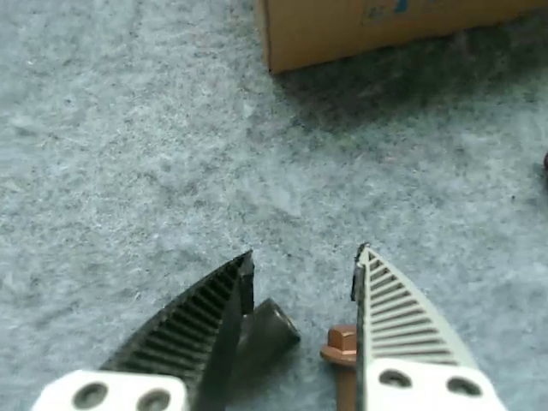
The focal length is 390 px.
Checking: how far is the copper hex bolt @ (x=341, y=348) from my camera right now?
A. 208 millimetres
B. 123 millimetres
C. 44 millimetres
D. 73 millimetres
B. 123 millimetres
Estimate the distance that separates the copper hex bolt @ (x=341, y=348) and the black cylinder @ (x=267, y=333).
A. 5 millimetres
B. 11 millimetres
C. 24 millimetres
C. 24 millimetres
